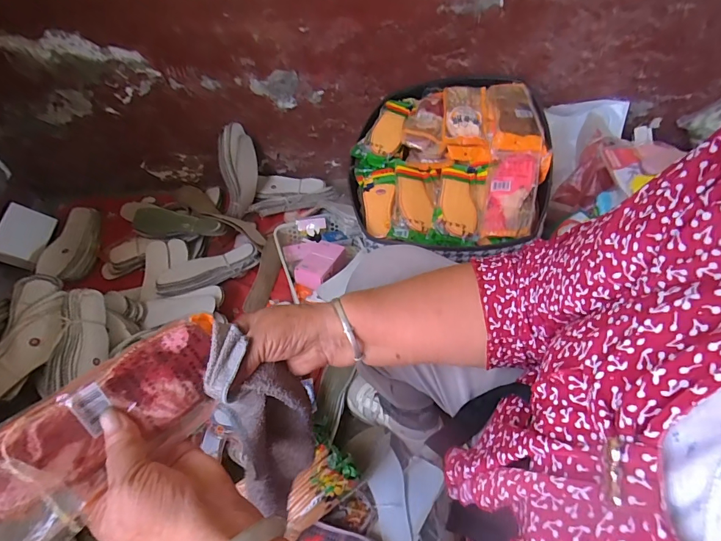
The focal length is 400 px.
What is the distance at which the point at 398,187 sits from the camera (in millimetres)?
744

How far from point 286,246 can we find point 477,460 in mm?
756

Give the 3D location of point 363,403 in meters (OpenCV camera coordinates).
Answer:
(0.006, 0.254, 0.760)

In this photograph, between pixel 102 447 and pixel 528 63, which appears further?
pixel 528 63

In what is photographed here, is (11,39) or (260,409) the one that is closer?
(260,409)

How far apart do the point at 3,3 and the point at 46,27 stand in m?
0.071

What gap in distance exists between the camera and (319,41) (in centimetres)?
91.7

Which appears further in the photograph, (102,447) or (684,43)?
(684,43)

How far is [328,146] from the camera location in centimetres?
114.2

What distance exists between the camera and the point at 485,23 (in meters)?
0.894

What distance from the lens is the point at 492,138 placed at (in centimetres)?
74.0

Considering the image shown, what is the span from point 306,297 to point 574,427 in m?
0.673

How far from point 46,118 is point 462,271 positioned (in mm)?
1130

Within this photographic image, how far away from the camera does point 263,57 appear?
93.2 centimetres

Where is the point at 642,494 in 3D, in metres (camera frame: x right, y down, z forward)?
(0.119, 0.095, 0.169)

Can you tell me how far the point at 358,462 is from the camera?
2.237ft

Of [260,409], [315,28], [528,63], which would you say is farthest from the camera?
[528,63]

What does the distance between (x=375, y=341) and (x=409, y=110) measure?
2.163ft

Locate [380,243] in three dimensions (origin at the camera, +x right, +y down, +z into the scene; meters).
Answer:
(0.034, -0.047, 0.681)

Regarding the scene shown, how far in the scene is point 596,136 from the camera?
95.1 centimetres

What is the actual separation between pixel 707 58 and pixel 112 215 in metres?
1.643

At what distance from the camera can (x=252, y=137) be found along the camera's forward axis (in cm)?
109.3

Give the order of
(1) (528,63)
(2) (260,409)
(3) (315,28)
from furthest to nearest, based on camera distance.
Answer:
(1) (528,63) > (3) (315,28) > (2) (260,409)
